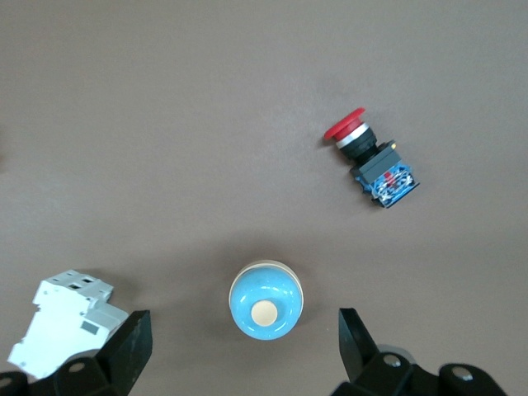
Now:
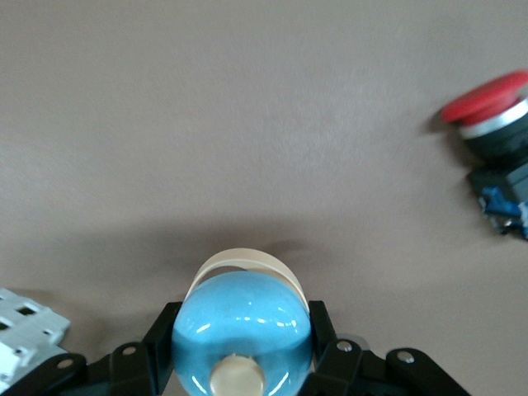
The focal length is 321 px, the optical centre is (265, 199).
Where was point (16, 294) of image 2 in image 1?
[79, 272]
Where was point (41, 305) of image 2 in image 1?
[95, 278]
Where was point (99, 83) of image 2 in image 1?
[118, 138]
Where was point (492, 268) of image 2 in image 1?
[374, 227]
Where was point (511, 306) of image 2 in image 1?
[389, 250]
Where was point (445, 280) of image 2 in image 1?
[345, 237]
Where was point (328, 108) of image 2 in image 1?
[259, 138]
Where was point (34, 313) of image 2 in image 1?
[91, 281]
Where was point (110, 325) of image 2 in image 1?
[138, 286]
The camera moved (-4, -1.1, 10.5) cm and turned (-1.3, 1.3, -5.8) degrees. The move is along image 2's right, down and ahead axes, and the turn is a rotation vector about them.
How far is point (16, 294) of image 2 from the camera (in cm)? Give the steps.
Same point in image 1: (79, 272)
Lens distortion: small
With the camera's turn undone = (79, 272) rotated by (1.3, -1.3, 5.8) degrees = (64, 246)
Shift in x = 64 - 16 = 48 px
Pixels from centre = 64 - 265 = -201 px
Depth = (focal length * move right - pixels from centre * move ahead) / shift = (321 * (-4) - (-201) * 10.5) / 48 = (-1284 - (-2110.5)) / 48 = 826.5 / 48 = 17.2 cm
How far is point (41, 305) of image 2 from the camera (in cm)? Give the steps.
Same point in image 1: (95, 278)
Lens distortion: small
With the camera's turn undone = (95, 278) rotated by (1.3, -1.3, 5.8) degrees = (80, 253)
Shift in y = 253 - 305 = -52 px
Pixels from centre = 253 - 199 = 54 px
Depth = (focal length * move down - pixels from centre * move ahead) / shift = (321 * (-1.1) - 54 * 10.5) / (-52) = (-353.1 - 567) / (-52) = -920.1 / (-52) = 17.7 cm
